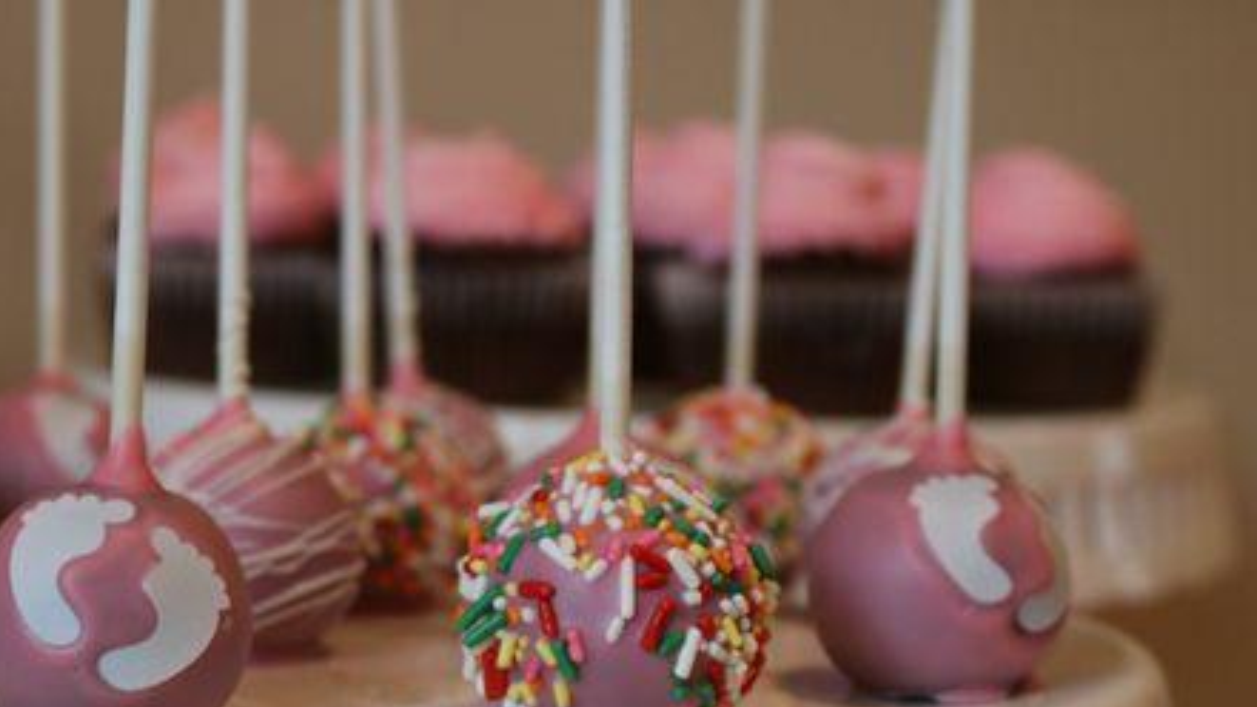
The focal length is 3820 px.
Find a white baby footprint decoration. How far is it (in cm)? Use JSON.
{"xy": [175, 617], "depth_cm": 56.8}
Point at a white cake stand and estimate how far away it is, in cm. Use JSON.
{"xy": [1081, 466], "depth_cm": 86.7}
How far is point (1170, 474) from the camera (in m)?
0.897
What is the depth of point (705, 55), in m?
1.143
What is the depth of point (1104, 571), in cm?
85.5
